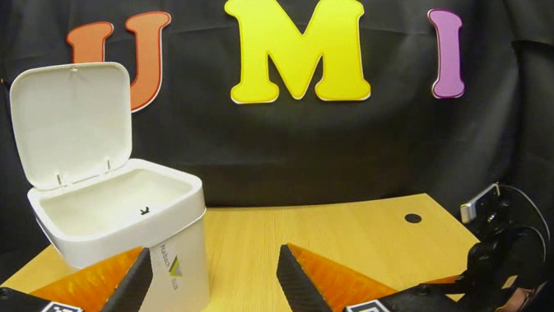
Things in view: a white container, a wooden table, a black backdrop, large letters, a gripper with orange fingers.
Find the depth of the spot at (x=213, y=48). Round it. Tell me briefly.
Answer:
I'd estimate 56 cm.
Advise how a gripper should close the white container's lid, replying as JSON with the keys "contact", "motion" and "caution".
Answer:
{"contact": "back of the raised lid, near its top edge", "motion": "push the lid forward and down about its hinge until it covers the opening", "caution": "push gently so the container does not tip or slide"}
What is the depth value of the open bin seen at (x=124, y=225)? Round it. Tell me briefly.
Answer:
That's 21 cm.
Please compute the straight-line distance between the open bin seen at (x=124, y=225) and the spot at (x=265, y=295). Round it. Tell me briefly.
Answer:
About 33 cm, straight-line.
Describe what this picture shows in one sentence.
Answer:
A white container with its lid raised stands on a light wooden table in front of a black cloth backdrop with large colourful letters, with orange and black gripper fingers at the bottom of the view.
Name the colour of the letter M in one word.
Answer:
Yellow
